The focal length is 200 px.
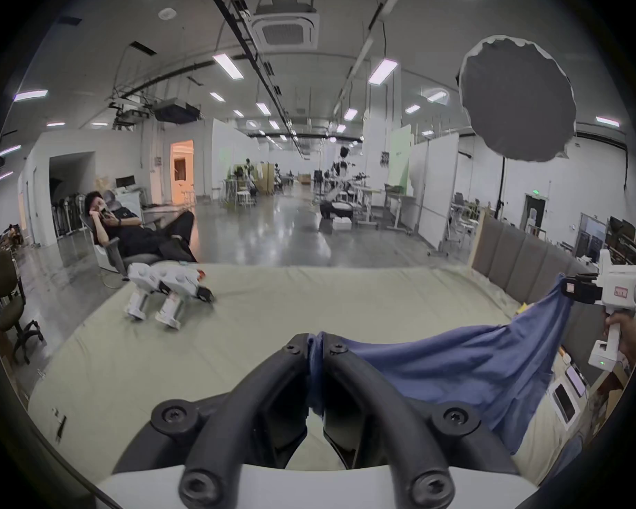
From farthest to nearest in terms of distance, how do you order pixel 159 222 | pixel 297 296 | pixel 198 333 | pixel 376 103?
pixel 376 103, pixel 159 222, pixel 297 296, pixel 198 333

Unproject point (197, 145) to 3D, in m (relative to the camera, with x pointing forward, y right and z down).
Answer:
(5.118, -4.064, -3.657)

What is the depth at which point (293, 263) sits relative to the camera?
2207mm

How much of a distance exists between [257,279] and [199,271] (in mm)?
291

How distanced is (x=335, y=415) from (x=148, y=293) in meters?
0.828

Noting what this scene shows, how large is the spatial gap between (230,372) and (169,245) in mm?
996

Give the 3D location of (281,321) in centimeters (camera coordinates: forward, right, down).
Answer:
(62.8, -12.3, 22.6)

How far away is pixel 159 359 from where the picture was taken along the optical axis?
38.9 centimetres

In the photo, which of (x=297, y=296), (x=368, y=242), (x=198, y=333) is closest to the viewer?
(x=198, y=333)

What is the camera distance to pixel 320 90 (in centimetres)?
532.1

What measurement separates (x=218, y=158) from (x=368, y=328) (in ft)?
22.799

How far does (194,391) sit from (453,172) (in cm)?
311.1

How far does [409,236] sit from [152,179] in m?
7.713

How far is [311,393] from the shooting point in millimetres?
85

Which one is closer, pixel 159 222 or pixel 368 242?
pixel 159 222

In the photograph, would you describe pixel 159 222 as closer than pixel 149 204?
Yes

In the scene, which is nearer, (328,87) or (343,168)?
(343,168)

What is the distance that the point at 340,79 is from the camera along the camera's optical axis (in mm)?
4664

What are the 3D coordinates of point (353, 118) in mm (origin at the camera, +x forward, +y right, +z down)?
(5963, 1298, -4964)

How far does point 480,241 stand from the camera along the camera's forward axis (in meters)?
0.942

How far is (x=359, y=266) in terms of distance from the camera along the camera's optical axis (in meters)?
2.183

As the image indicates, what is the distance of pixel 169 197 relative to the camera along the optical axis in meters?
5.478

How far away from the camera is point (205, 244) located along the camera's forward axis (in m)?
2.621
